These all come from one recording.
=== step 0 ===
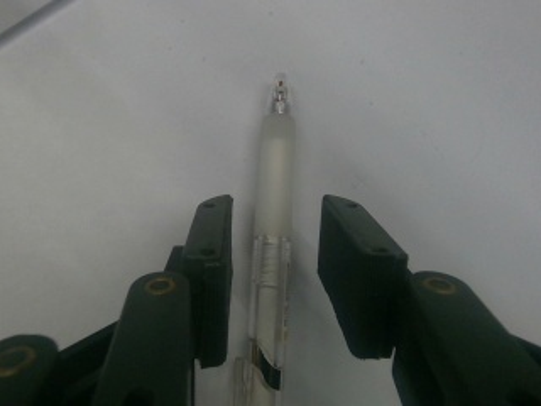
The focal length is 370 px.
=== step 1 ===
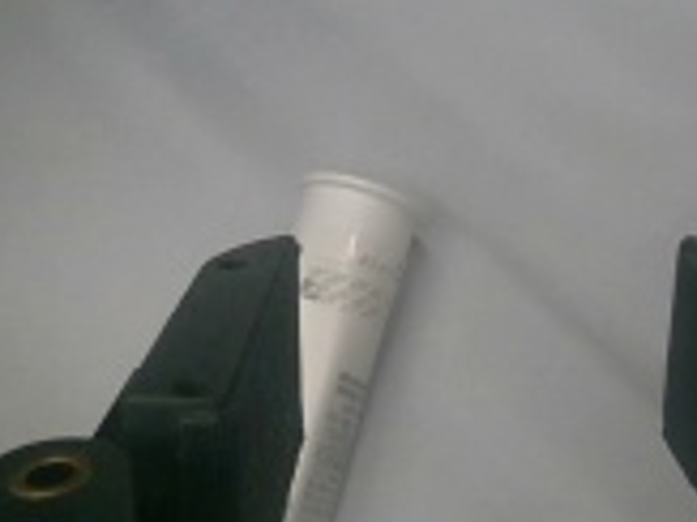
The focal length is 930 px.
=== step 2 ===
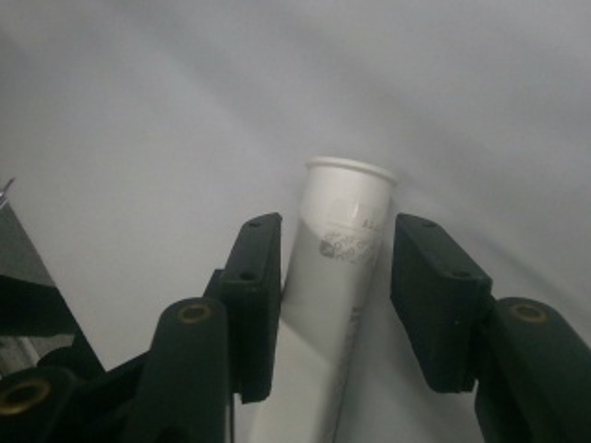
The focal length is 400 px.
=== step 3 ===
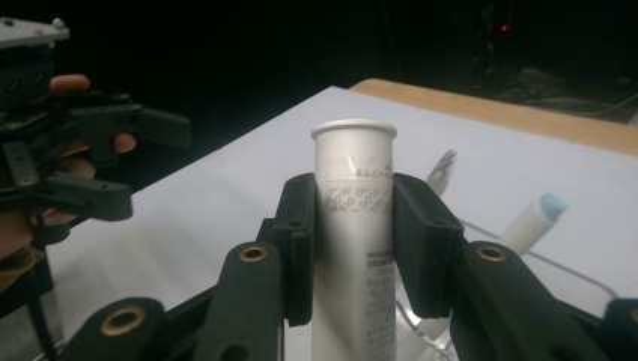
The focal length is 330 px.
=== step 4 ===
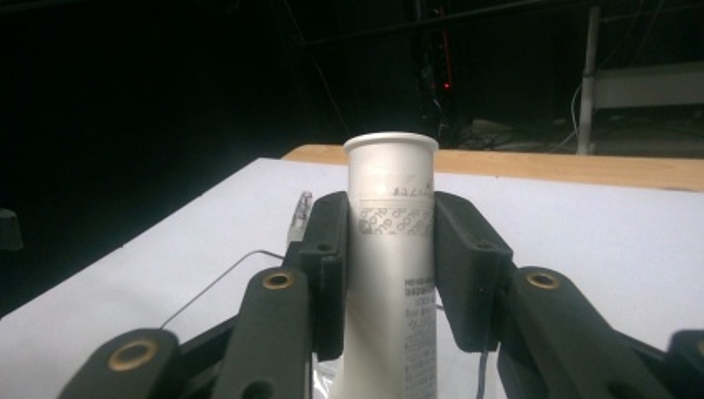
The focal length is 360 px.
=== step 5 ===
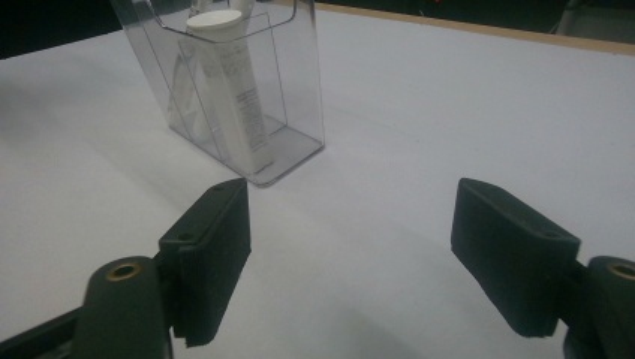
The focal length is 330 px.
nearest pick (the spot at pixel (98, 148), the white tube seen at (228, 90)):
The white tube seen at (228, 90)
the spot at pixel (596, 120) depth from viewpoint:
22.3 cm
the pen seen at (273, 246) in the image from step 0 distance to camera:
11.1 cm
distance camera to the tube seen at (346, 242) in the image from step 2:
10.1 cm
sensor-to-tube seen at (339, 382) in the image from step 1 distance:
17.4 cm
